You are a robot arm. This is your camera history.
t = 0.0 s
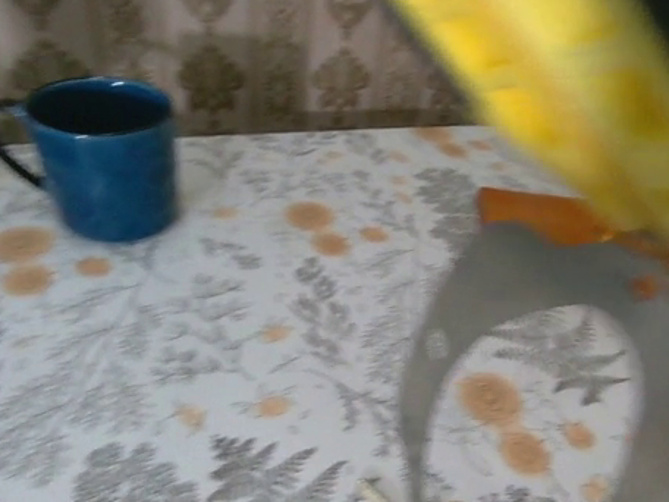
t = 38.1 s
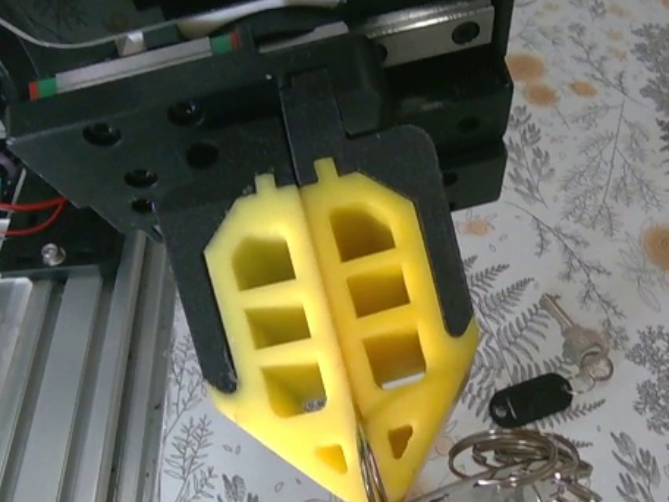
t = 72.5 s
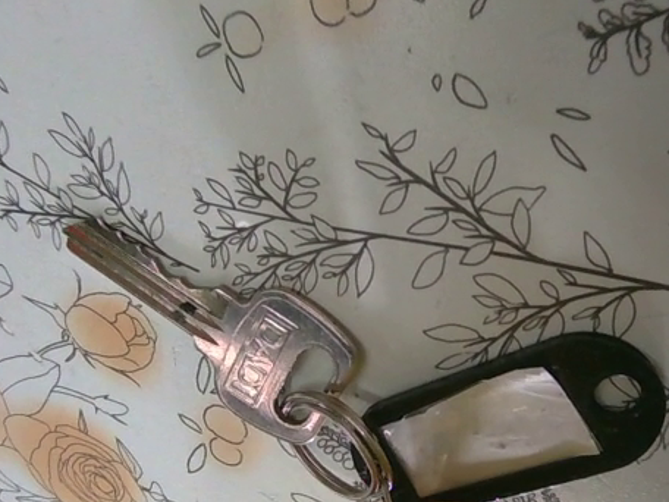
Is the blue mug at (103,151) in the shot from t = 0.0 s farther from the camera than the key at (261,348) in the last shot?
yes
